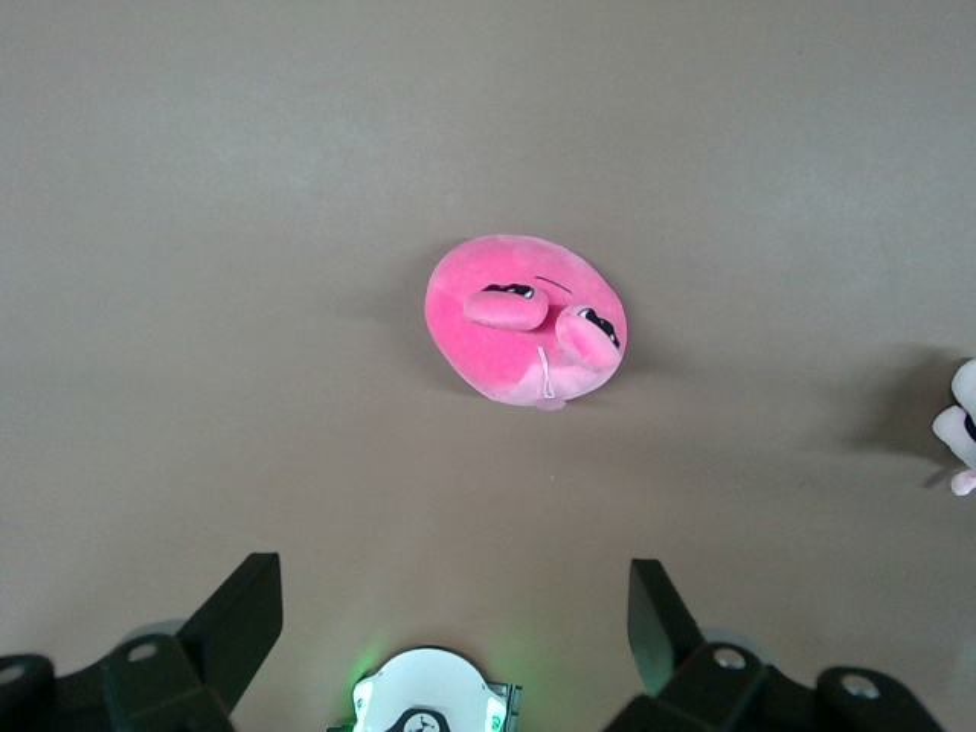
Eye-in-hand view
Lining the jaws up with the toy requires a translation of 3.2 centimetres right and 7.6 centimetres up.
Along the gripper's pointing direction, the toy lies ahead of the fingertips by 27.2 centimetres.
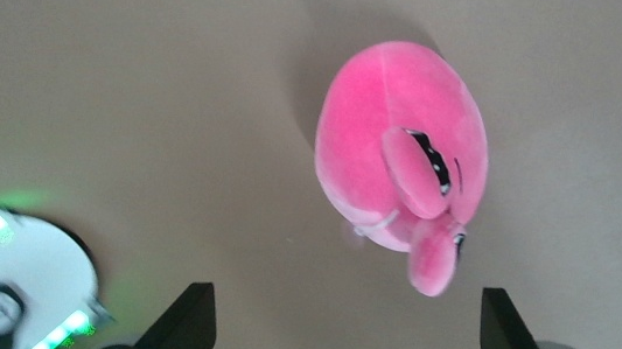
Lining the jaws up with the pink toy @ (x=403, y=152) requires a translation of 2.6 centimetres right and 4.6 centimetres up.
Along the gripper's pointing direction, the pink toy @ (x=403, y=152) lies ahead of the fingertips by 12.3 centimetres.
